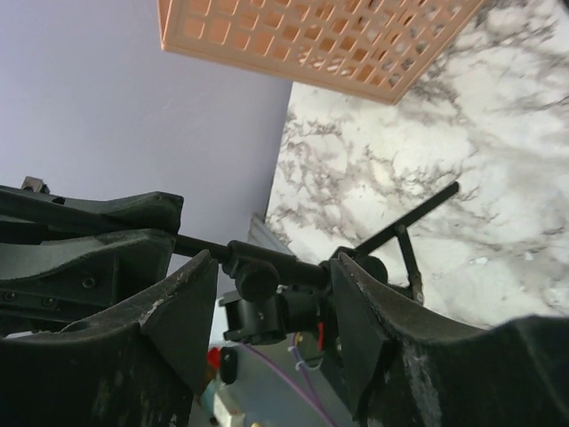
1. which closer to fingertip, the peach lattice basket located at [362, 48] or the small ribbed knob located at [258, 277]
the small ribbed knob
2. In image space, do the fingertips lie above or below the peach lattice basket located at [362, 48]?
below
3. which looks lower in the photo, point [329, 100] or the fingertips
the fingertips
